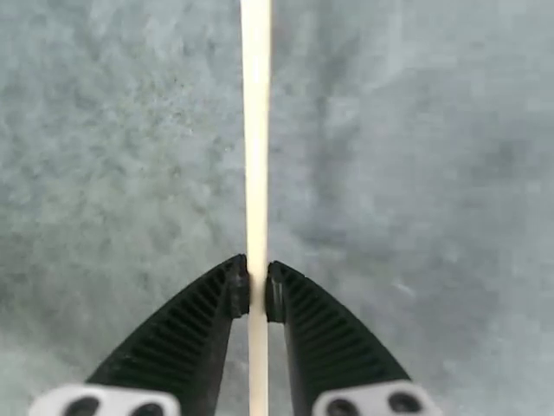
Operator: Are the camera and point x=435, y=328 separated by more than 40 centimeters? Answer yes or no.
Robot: no
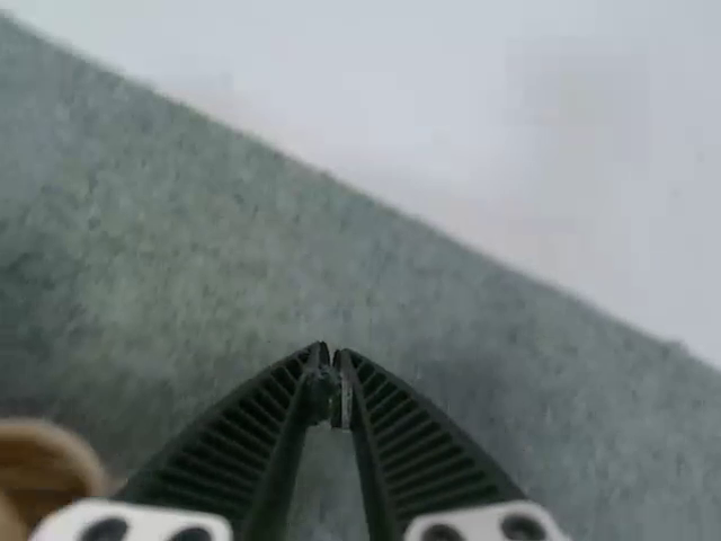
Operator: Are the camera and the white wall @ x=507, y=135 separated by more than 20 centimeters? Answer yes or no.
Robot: yes
